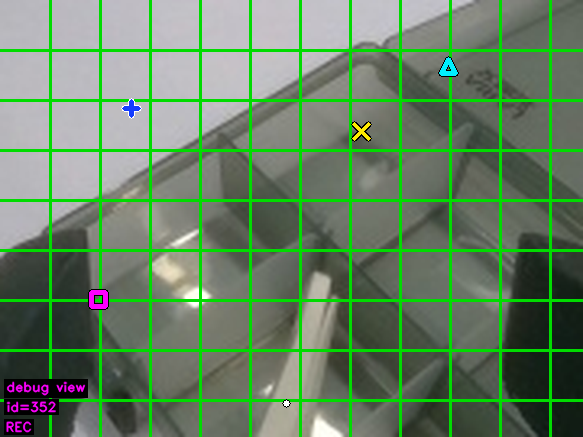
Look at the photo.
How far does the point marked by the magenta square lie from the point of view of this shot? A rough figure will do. It's about 226 millimeters away.
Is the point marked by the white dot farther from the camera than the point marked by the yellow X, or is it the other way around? The point marked by the yellow X, it's more distant.
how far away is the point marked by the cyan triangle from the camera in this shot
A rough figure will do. Its depth is about 271 millimeters.
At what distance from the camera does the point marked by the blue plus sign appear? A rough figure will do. I'd estimate 277 millimeters.
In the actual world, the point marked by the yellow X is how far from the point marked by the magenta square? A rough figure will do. Close to 115 millimeters.
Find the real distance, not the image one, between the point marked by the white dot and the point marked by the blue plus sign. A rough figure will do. Just about 142 millimeters.
